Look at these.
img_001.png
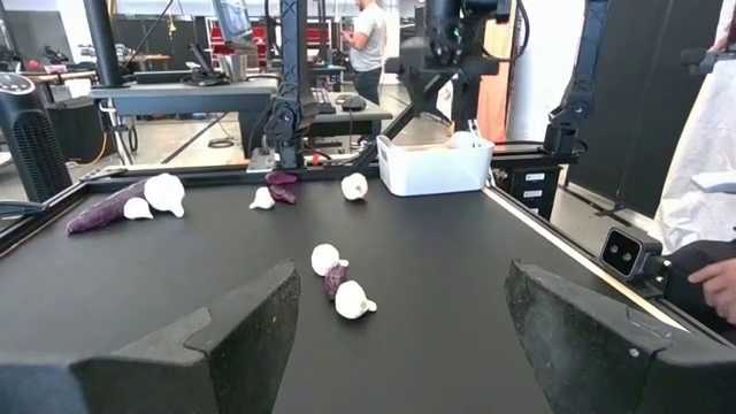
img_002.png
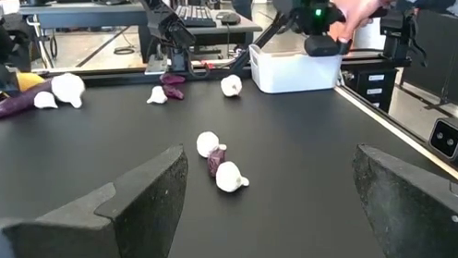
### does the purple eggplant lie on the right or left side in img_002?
left

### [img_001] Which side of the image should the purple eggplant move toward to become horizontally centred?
right

